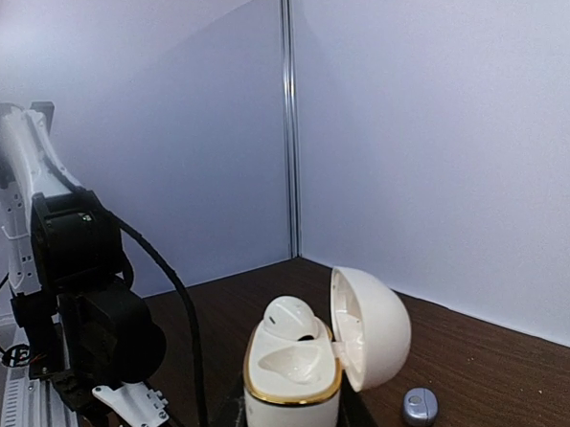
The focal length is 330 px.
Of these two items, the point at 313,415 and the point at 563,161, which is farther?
the point at 563,161

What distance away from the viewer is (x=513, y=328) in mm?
521

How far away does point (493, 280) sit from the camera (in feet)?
1.84

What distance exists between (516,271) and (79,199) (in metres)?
0.71

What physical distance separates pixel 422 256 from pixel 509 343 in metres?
0.29

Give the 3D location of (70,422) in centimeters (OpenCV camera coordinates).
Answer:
(-29.7, 28.9, 31.5)

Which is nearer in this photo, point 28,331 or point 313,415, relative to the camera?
point 313,415

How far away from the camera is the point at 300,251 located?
1082mm

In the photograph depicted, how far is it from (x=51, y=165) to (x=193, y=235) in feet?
2.00

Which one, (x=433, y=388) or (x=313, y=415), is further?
(x=433, y=388)

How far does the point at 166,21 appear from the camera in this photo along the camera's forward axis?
2.362 feet

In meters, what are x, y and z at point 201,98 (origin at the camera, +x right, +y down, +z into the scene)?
(-0.226, -0.313, 0.824)

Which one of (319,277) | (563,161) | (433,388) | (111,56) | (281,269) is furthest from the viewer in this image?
(281,269)

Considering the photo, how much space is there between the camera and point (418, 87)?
0.65 meters

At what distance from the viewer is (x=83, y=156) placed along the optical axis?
663 millimetres

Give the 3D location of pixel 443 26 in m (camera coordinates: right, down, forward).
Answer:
(0.337, -0.400, 0.558)

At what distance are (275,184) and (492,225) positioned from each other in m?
0.65

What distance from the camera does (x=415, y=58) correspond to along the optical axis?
0.63m

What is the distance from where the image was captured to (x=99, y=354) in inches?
8.37

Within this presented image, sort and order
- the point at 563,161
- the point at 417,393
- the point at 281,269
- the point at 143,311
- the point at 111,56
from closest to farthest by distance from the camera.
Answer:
the point at 143,311 < the point at 417,393 < the point at 563,161 < the point at 111,56 < the point at 281,269

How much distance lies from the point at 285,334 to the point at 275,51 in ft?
3.34

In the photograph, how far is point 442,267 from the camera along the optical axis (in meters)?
0.66

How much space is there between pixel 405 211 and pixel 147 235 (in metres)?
0.64
